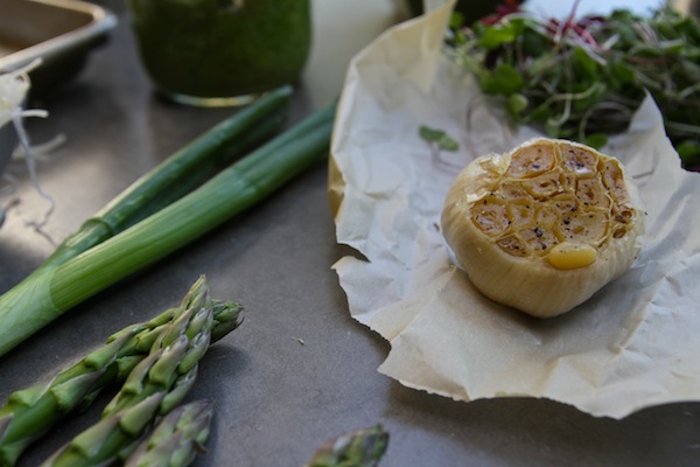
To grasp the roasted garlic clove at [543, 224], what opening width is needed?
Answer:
About 55mm, judging by the image.
